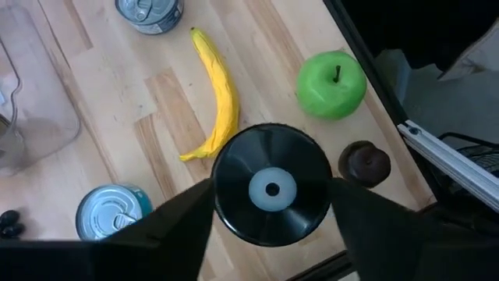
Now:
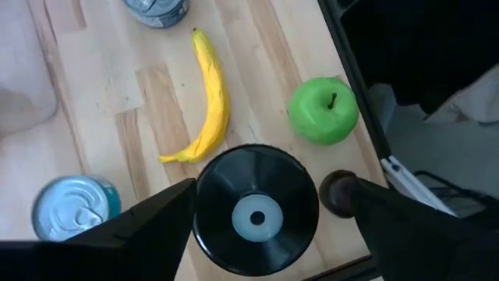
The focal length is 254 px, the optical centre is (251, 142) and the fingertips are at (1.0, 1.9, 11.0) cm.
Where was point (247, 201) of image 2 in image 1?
[261, 175]
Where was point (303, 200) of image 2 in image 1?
[314, 168]
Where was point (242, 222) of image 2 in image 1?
[258, 195]
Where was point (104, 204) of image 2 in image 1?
[137, 208]
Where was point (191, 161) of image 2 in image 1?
[209, 155]
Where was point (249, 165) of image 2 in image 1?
[260, 144]
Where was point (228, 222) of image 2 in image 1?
[247, 197]
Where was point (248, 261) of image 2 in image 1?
[271, 231]
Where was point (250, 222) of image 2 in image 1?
[266, 194]
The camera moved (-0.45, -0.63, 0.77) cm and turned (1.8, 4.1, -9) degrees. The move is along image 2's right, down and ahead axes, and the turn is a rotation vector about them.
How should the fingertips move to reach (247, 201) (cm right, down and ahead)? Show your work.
In image 1: (261, 175)
Lens distortion: small
Without the rotation = (261, 175) rotated by (-1.8, -4.1, 9) degrees = (237, 183)
Disparity in y = 183 - 201 = -18 px
Pixels from centre = 183 - 142 = 41 px
Depth = (focal length * move down - pixels from centre * move ahead) / disparity = (254 * (-0.63) - 41 * 0.77) / (-18) = (-160.02 - 31.57) / (-18) = -191.59 / (-18) = 10.6 cm
Right of the camera = (x - centre x) * depth / focal length = (247 - 251) * 10.6 / 254 = -0.2 cm
Down from the camera = (y - centre y) * depth / focal length = (201 - 142) * 10.6 / 254 = 2.5 cm
Offset = (right, down, depth) - fingertips = (-0.2, 2.5, 10.6) - (1.0, 1.9, 11.0) = (-1.2, 0.6, -0.4) cm
Would closing now pinch that exact spot? yes
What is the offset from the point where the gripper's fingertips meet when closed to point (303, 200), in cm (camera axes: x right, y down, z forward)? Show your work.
In image 1: (314, 168)
Lens distortion: small
Without the rotation = (314, 168) rotated by (-1.8, -4.1, 9) degrees = (290, 184)
Disparity in y = 184 - 200 = -16 px
Pixels from centre = 184 - 142 = 42 px
Depth = (focal length * move down - pixels from centre * move ahead) / disparity = (254 * (-0.63) - 42 * 0.77) / (-16) = (-160.02 - 32.34) / (-16) = -192.36 / (-16) = 12.0 cm
Right of the camera = (x - centre x) * depth / focal length = (303 - 251) * 12.0 / 254 = 2.5 cm
Down from the camera = (y - centre y) * depth / focal length = (200 - 142) * 12.0 / 254 = 2.7 cm
Offset = (right, down, depth) - fingertips = (2.5, 2.7, 12.0) - (1.0, 1.9, 11.0) = (1.5, 0.8, 1.0) cm
Would closing now pinch that exact spot? maybe
